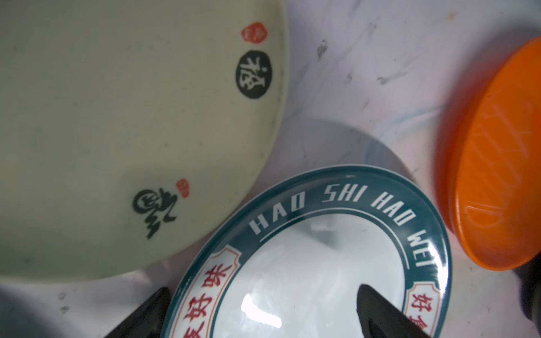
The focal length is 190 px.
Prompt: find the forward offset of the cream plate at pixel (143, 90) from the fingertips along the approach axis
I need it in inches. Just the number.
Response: 0.9

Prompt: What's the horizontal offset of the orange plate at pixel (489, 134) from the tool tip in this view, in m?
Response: right by 0.156

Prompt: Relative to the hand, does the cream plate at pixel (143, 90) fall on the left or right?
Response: left

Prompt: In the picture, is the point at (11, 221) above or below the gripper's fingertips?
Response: above

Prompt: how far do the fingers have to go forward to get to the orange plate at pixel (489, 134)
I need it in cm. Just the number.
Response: 6.9

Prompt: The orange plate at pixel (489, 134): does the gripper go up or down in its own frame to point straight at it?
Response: up

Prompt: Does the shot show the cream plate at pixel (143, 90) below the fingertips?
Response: no

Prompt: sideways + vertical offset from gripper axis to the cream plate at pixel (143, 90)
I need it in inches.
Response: left by 2.0 / up by 3.3

